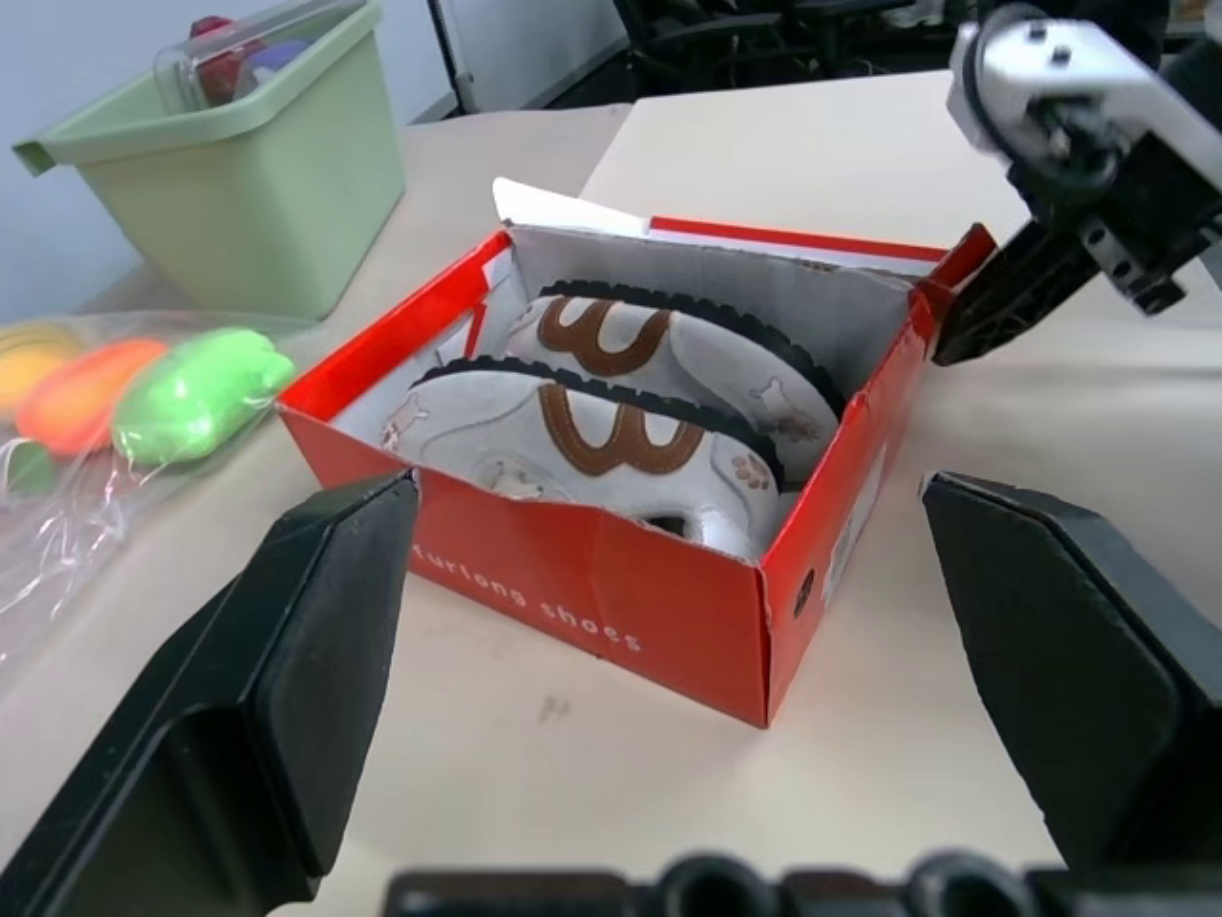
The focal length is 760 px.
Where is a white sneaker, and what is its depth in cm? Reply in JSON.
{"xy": [527, 430], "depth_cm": 27.6}
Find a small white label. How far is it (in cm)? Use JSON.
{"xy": [850, 530], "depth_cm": 26.6}
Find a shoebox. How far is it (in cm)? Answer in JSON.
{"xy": [715, 625], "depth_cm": 21.2}
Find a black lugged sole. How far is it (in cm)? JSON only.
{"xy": [676, 409], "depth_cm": 27.4}
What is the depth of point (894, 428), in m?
0.287
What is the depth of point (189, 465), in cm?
38.0
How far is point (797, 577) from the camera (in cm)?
21.3
